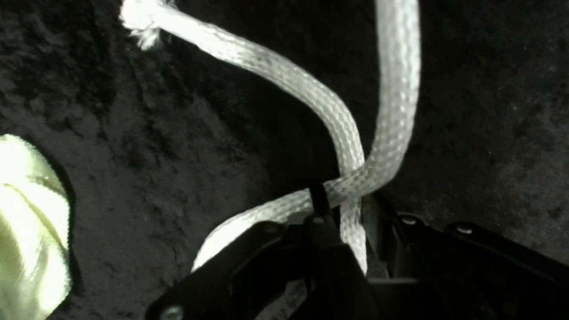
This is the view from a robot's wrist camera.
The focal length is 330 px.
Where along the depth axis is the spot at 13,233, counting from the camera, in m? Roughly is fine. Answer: About 0.18 m
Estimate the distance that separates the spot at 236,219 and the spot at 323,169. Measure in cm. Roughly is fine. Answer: About 6 cm
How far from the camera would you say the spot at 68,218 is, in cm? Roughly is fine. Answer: About 19 cm
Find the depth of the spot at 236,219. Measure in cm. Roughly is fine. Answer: About 19 cm
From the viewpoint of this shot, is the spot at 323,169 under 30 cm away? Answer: Yep
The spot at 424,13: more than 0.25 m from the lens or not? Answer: Nope
